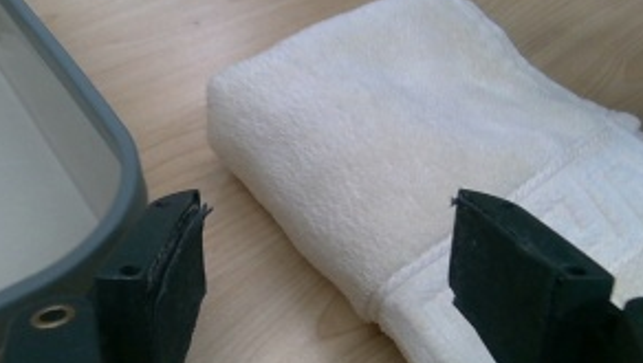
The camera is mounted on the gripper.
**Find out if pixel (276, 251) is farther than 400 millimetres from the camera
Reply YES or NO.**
NO.

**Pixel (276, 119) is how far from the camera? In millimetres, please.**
That's 199 millimetres.

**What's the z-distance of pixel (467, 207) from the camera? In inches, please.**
The depth is 3.8 inches.

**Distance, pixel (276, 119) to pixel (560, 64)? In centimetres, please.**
About 23.0 centimetres apart.

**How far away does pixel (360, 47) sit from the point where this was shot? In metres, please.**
About 0.234 metres.

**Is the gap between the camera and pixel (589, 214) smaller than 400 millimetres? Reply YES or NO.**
YES.

